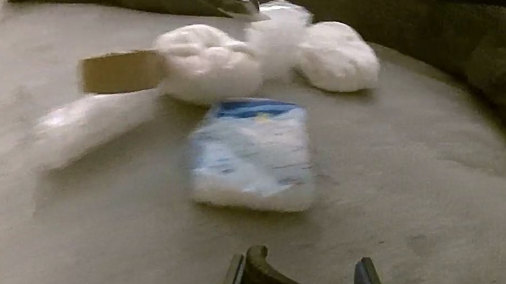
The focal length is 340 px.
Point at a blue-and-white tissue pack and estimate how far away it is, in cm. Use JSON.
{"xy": [255, 163], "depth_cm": 15.3}
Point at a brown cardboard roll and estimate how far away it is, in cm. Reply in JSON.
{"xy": [121, 75], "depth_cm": 13.9}
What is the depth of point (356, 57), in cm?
23.5
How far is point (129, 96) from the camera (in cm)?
15.7
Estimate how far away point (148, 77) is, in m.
0.152
